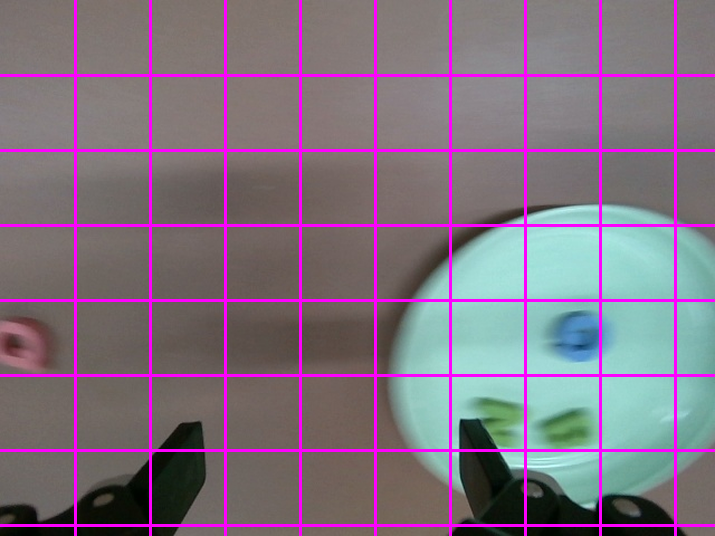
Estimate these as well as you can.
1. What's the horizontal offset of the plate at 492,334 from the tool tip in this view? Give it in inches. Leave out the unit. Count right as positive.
+3.7
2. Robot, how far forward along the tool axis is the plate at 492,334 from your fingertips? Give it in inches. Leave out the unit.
4.1
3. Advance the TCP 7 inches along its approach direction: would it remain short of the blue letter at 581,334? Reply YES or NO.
NO
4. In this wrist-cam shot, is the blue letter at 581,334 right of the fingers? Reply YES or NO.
YES
